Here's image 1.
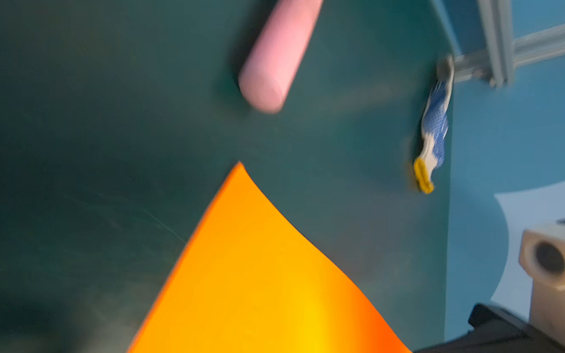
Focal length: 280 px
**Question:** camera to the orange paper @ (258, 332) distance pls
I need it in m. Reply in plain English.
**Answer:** Close to 0.159 metres.

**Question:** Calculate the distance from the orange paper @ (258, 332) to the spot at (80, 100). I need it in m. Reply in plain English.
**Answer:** Somewhere around 0.138 metres.

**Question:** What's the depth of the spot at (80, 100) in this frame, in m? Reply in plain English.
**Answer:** The depth is 0.103 metres.

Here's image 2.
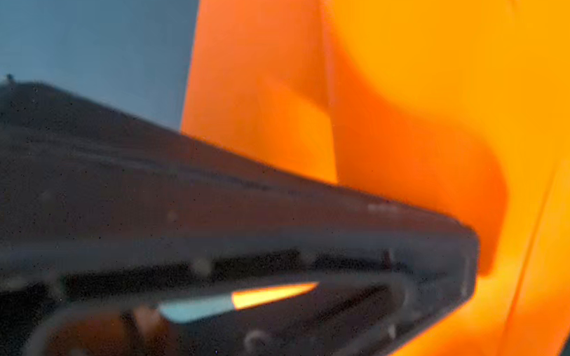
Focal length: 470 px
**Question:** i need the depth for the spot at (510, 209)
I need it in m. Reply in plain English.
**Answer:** Estimated at 0.079 metres.

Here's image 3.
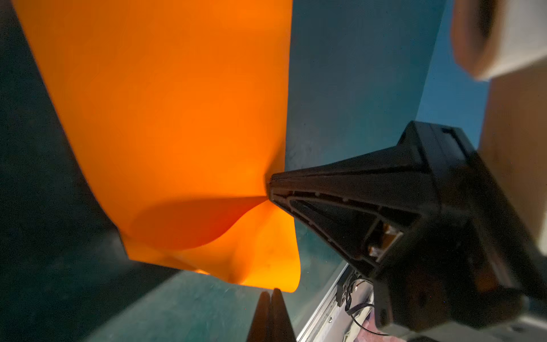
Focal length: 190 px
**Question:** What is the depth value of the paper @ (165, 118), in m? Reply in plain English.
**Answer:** It's roughly 0.069 metres from the lens.

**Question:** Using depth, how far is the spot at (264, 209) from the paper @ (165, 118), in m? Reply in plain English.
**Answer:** ~0.074 metres

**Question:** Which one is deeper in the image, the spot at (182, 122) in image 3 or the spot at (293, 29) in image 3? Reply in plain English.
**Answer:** Looks like the spot at (293, 29) in image 3.

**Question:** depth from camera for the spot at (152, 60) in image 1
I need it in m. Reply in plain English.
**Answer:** Estimated at 0.125 metres.

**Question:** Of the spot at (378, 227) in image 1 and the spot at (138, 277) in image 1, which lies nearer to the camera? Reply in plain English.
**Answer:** The spot at (138, 277) in image 1 sits closer.

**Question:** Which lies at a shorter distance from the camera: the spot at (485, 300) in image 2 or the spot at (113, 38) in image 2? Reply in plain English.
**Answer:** The spot at (485, 300) in image 2, I think.

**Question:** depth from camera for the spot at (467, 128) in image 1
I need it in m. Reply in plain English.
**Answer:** Looks like 0.630 metres.

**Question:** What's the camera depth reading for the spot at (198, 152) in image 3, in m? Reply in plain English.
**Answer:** It's roughly 0.082 metres from the lens.

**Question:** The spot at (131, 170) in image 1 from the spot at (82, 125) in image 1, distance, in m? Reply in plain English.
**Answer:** Around 0.021 metres, point to point.

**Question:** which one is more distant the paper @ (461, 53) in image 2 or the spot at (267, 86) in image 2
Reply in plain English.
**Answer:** The spot at (267, 86) in image 2 is farther.

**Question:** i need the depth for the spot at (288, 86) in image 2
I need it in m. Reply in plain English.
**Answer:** I'd say 0.104 metres.

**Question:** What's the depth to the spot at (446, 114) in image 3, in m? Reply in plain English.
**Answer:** The camera is 0.434 metres from the spot at (446, 114) in image 3.

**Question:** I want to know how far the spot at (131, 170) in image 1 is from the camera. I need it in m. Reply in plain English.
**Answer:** It's 0.113 metres away.

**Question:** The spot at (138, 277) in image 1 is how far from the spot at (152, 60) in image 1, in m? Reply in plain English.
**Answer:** approx 0.085 metres

